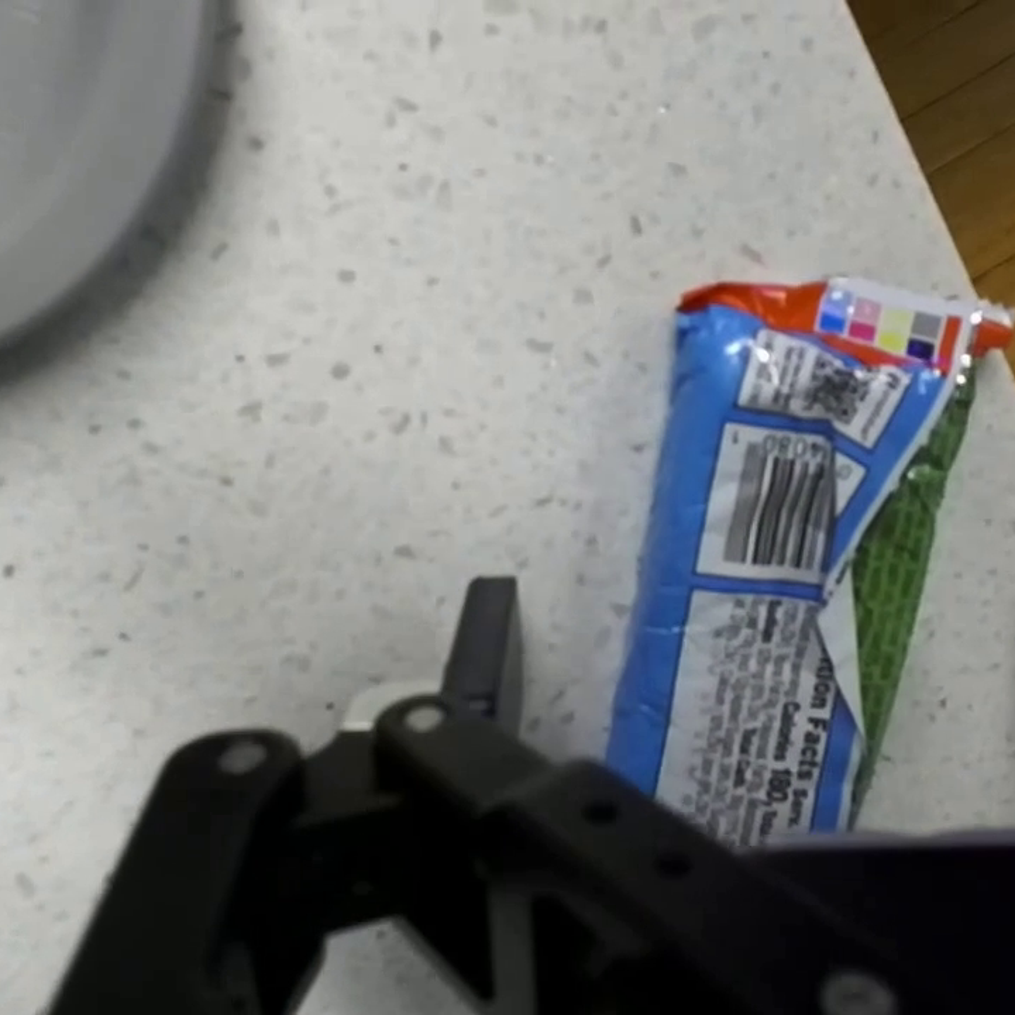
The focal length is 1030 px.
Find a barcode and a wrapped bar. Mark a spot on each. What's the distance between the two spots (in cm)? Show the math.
Barcode: pixel (780, 499), depth ≈ 15.3 cm
Wrapped bar: pixel (771, 578), depth ≈ 15.7 cm
Difference in the image plane ≈ 1.2 cm
Depth difference = 15.7 − 15.3 = 0.4 cm
Distance = √(difference in the image plane² + depth difference²) = √(1.2² + 0.4²) = 1.3 cm
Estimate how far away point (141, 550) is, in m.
0.16
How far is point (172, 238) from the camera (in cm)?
15.1
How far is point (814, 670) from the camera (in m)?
0.16
